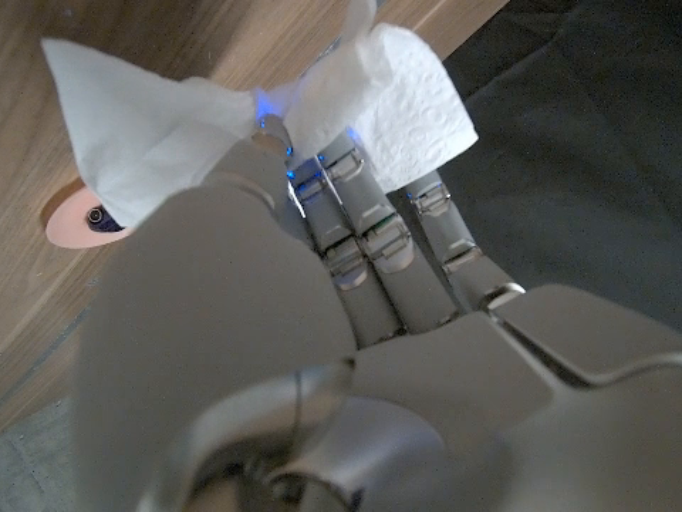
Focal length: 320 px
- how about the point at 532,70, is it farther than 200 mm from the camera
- Yes
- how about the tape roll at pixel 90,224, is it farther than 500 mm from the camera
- No
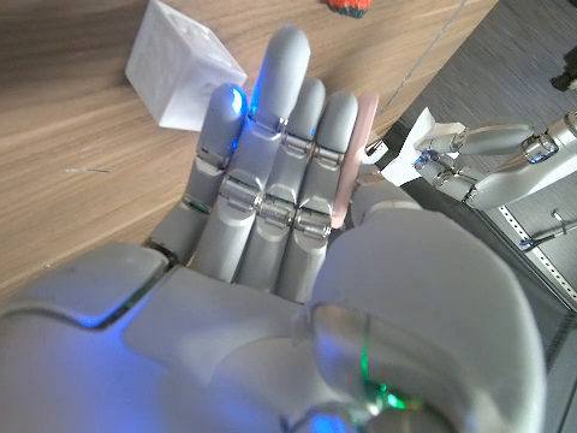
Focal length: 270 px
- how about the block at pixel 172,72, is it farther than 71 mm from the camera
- Yes
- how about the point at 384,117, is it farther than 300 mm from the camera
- Yes
